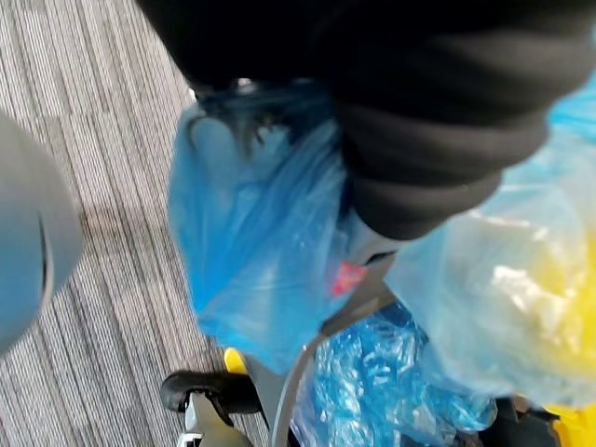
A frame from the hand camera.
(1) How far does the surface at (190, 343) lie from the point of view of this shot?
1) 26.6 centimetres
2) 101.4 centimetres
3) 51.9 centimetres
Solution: 3
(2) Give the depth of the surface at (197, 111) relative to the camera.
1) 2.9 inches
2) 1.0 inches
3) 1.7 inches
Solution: 1
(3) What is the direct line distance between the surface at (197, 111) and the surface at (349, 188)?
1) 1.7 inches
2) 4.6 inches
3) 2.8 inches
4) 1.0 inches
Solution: 1
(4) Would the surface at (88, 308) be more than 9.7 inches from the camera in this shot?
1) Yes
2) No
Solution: 1
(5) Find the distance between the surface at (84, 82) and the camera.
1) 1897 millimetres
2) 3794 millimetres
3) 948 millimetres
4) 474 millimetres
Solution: 4
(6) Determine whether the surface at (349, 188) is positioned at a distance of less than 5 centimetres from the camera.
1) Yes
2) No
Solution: 2
